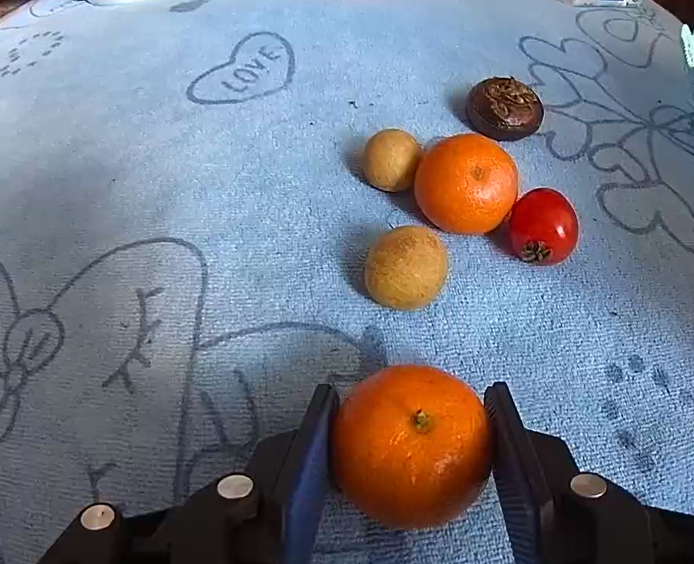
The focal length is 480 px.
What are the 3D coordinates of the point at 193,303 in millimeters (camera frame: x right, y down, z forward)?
(-53, 8, 157)

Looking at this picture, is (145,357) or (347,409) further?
(145,357)

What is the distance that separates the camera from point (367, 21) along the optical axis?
296mm

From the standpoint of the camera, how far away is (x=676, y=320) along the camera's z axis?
0.516 feet

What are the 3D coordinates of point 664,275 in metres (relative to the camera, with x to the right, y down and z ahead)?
(0.136, -0.002, 0.171)

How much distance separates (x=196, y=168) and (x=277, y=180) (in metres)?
0.038

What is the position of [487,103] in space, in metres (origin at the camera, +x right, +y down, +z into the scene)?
(0.067, -0.087, 0.212)

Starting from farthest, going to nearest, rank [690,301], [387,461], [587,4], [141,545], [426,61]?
[587,4], [426,61], [690,301], [387,461], [141,545]

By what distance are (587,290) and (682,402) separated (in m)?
0.058

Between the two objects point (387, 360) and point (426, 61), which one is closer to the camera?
point (387, 360)

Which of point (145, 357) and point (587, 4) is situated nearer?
point (145, 357)

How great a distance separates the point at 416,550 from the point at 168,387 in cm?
8.6

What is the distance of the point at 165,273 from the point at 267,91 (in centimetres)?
12.4

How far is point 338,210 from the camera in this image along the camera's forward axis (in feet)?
0.608

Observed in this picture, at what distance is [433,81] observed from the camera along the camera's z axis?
0.251 m

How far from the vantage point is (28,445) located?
119 mm

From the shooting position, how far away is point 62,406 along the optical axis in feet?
0.423

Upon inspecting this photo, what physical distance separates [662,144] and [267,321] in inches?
9.78

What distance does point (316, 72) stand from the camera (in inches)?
9.87

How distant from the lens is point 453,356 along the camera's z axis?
149 mm

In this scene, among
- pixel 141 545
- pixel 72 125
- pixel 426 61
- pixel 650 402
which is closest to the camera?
pixel 141 545

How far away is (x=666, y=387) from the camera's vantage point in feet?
0.456

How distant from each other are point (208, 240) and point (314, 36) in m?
0.178
